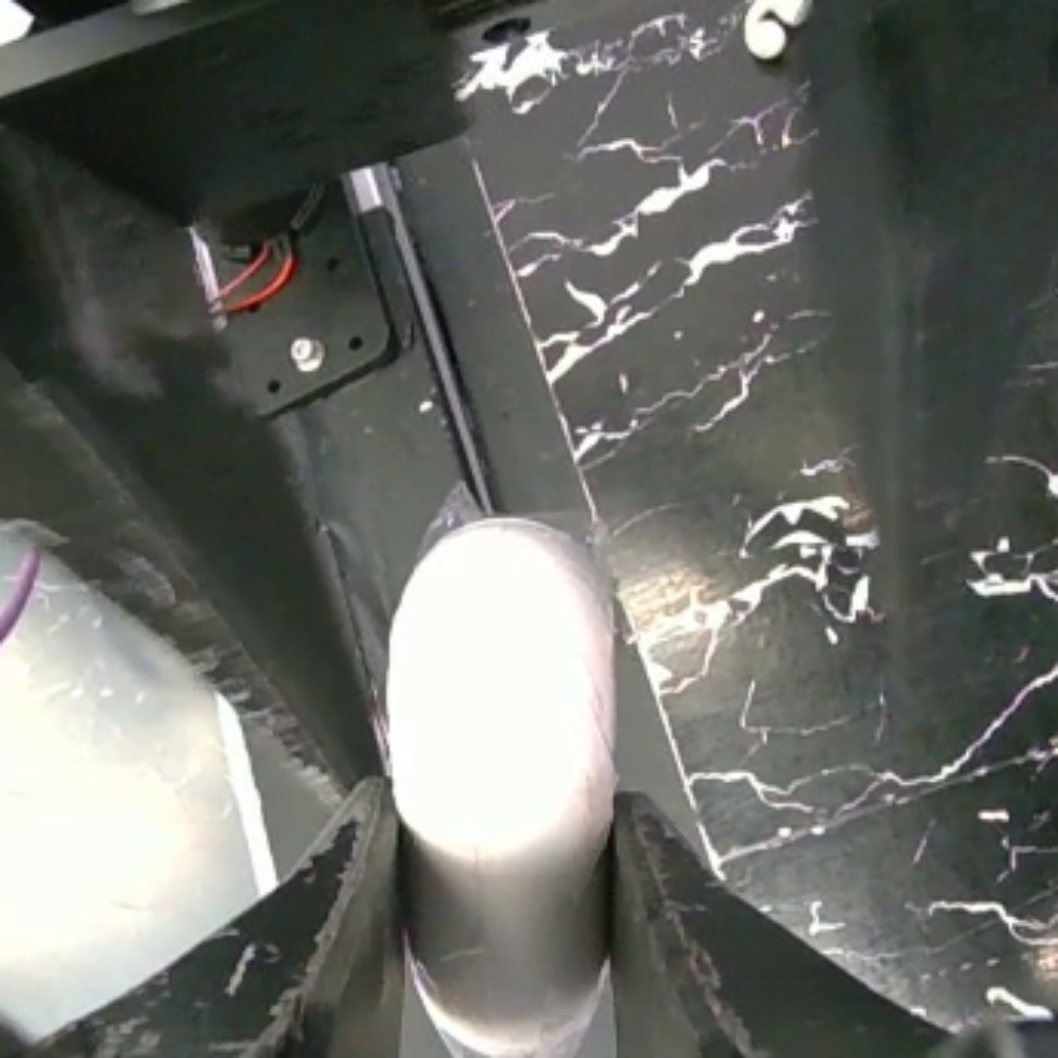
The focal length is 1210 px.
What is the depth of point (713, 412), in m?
0.436
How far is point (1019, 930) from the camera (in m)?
0.369
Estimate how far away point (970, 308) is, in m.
0.103
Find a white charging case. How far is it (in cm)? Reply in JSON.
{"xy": [498, 679], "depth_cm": 11.9}
